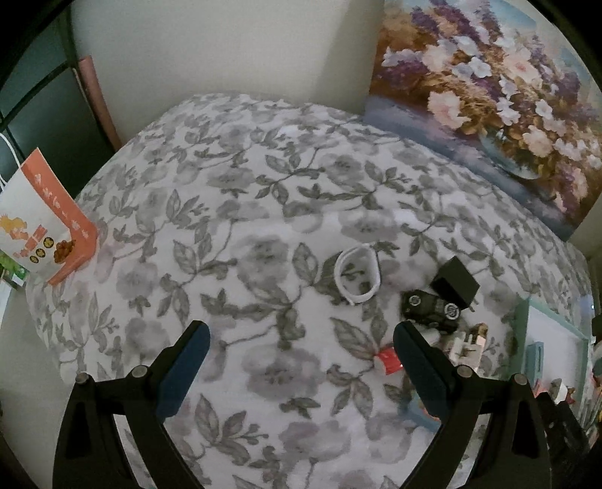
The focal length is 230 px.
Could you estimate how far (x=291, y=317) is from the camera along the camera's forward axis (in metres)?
0.22

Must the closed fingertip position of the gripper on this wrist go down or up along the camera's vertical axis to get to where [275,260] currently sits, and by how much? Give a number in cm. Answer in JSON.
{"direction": "up", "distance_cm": 3.3}

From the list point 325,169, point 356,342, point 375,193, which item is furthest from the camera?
point 325,169

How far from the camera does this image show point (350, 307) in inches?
8.94

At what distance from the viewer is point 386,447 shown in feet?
0.52

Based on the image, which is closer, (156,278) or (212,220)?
(156,278)

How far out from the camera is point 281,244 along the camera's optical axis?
25.9 cm

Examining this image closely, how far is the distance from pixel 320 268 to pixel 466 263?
197mm

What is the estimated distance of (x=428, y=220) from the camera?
276 millimetres

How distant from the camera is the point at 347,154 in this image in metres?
0.34

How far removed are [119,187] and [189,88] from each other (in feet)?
1.42

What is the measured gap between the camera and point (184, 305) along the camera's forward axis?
0.22m

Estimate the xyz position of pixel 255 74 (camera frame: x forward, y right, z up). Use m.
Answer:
(0.433, -0.111, 0.457)

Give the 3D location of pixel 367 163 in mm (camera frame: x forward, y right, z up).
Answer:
(329, 105, 149)

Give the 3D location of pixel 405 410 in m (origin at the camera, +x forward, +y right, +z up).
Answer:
(0.174, 0.104, -0.150)

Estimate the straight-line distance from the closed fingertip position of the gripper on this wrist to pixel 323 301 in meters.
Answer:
0.10

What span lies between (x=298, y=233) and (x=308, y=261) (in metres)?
0.04

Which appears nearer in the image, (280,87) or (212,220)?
(212,220)

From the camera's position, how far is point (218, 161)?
33.3cm

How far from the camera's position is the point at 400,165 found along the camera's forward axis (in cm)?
33.0

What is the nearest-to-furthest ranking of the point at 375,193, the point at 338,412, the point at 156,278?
the point at 338,412
the point at 156,278
the point at 375,193

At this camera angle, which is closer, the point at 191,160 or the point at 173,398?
the point at 173,398

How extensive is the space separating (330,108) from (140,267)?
46.2 cm

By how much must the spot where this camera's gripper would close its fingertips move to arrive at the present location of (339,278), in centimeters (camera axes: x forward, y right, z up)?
(9.5, 3.9, 1.5)

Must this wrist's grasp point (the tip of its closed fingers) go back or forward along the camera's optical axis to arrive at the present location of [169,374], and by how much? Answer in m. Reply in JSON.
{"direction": "back", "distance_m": 0.063}

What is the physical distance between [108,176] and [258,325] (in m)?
0.45

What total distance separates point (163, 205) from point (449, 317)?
391 mm
